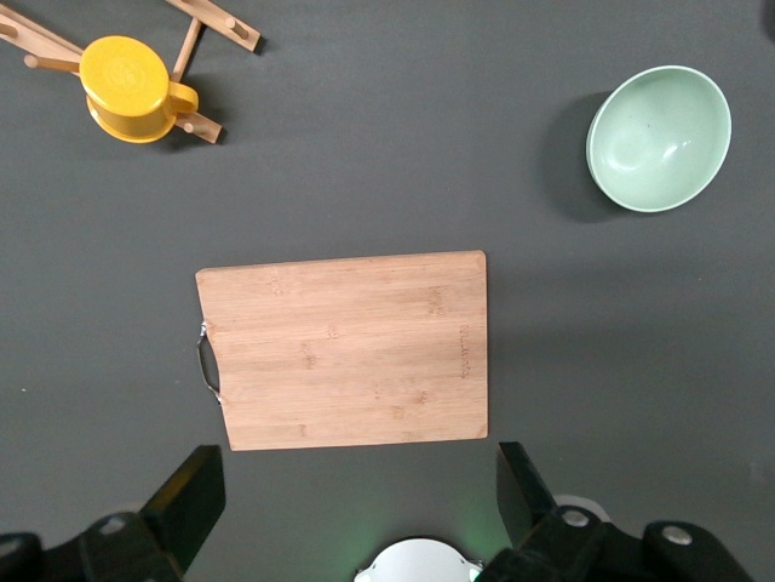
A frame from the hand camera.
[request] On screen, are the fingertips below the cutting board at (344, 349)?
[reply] Yes.
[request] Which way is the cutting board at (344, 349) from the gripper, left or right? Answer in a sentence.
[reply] The side of the gripper that the cutting board at (344, 349) is on is the left.
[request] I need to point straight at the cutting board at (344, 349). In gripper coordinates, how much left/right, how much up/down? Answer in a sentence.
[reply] Aligning the claw with the cutting board at (344, 349) in the gripper's own frame takes 4.6 centimetres left and 3.6 centimetres down.
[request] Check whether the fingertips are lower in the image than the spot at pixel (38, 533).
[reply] No.
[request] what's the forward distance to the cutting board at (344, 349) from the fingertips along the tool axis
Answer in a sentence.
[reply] The cutting board at (344, 349) lies ahead of the gripper tips, along the gripper axis, by 39.2 centimetres.
